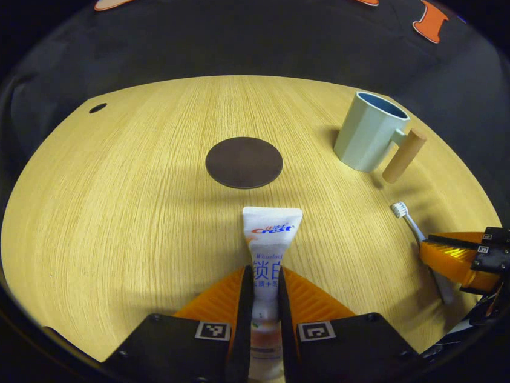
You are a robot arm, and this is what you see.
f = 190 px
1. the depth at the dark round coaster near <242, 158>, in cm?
22.8 cm or so.
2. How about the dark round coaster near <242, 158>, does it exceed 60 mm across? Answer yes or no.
Yes.
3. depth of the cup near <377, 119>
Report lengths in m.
0.181 m or so.
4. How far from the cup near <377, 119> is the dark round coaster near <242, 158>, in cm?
~16.9 cm
